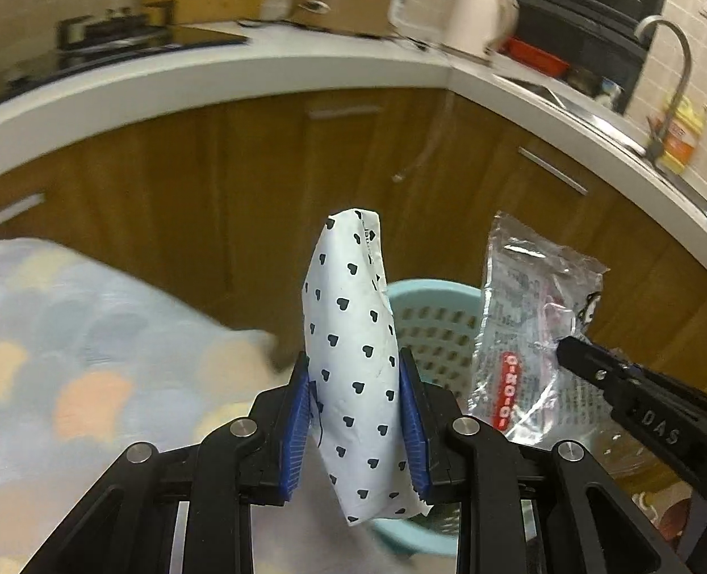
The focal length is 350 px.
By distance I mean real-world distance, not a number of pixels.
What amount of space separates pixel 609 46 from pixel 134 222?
1.296 m

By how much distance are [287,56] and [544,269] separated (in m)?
0.360

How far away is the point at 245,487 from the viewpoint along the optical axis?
0.206 ft

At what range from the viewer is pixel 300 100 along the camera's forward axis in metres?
0.415

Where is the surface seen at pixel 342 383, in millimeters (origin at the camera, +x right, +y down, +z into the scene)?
(-3, 28, 100)

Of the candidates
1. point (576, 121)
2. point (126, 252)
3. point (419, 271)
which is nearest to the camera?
point (126, 252)

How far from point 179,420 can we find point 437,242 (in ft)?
2.329

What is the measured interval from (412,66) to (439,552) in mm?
632

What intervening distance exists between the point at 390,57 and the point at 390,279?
0.605 meters

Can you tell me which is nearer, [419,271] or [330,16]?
[330,16]

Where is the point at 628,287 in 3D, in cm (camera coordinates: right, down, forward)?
(49.6, 0.6, 48.6)

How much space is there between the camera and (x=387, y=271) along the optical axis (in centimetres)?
95.8

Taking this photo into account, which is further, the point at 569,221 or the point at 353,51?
the point at 569,221

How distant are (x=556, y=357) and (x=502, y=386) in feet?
0.132

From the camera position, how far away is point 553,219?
0.558 m

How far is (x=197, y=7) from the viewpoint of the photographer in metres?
0.562

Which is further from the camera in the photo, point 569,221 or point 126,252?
point 569,221

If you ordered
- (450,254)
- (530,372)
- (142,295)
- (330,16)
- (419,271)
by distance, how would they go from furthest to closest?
(419,271) > (450,254) > (330,16) > (142,295) > (530,372)

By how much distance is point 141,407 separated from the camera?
0.165 m

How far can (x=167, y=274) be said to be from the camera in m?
0.449

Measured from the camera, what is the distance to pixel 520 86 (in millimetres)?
603

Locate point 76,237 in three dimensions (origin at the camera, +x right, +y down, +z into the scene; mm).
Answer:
(-315, -53, 302)

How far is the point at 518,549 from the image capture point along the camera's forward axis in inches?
1.67
